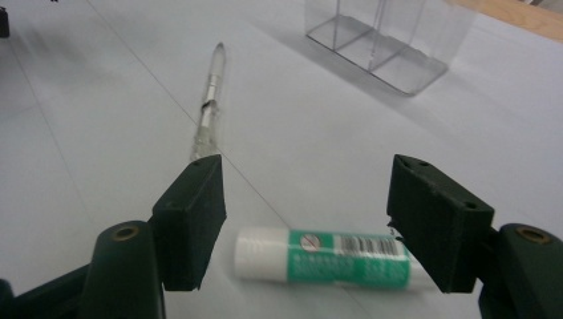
Tell which is farther away: the green-and-white glue stick or the pen. Answer: the pen
Not the length, the width: how wide is the green-and-white glue stick? No need to be exact. Don't use digits. Answer: two centimetres
Find the distance between the box and the camera. No need to be exact. Don't use digits. Answer: twenty-one centimetres
How long is it, the green-and-white glue stick? No need to be exact. Don't use digits. Answer: eight centimetres
